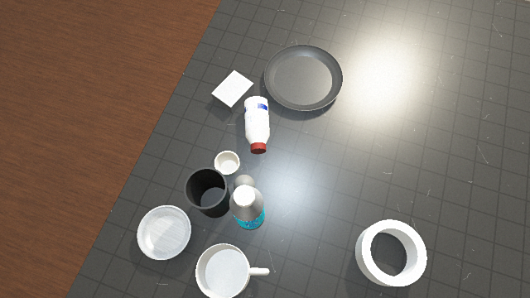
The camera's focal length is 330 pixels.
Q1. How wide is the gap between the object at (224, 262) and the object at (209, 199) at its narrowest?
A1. Approximately 5.3 cm.

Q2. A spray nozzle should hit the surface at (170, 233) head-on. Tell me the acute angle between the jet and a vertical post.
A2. Approximately 0 degrees.

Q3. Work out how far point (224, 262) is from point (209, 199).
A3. Approximately 11.7 cm.

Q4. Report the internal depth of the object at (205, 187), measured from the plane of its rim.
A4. Approximately 9.5 cm.

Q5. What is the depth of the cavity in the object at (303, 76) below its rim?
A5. Approximately 1.4 cm.

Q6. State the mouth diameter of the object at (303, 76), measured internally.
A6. Approximately 16.5 cm.

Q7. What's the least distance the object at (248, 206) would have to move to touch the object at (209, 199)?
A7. Approximately 0.9 cm.

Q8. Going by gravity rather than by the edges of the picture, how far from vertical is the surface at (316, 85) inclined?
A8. Approximately 90 degrees.

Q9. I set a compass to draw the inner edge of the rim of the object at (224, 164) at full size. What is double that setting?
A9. Approximately 4.3 cm.

